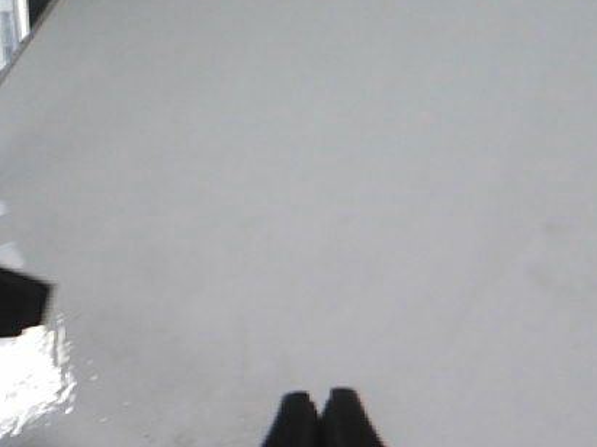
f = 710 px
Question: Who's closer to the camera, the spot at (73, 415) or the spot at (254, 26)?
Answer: the spot at (73, 415)

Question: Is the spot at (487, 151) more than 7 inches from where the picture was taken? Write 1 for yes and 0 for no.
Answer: 1

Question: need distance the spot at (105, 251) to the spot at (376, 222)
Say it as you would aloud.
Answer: ten inches

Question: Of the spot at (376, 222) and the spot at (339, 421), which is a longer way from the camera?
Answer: the spot at (376, 222)

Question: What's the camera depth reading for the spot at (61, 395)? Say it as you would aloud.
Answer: twenty-one inches

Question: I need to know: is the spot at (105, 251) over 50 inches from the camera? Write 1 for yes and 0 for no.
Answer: 0

